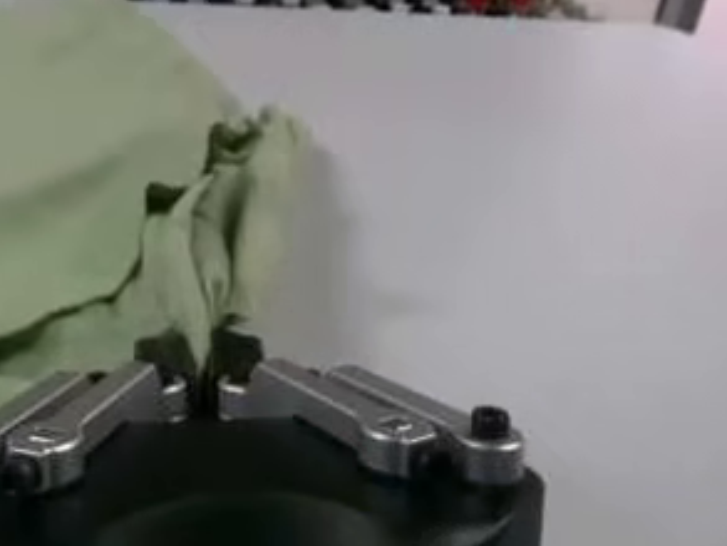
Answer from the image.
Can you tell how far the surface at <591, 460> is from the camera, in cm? Approximately 25.3 centimeters.
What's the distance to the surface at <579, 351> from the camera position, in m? Approximately 0.298 meters.
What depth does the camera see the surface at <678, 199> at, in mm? Approximately 414 millimeters.
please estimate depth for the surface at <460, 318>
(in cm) Approximately 30.3 centimeters.
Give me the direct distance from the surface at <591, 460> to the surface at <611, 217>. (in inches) Approximately 6.4 inches.
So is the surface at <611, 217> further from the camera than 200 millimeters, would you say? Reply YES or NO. YES.
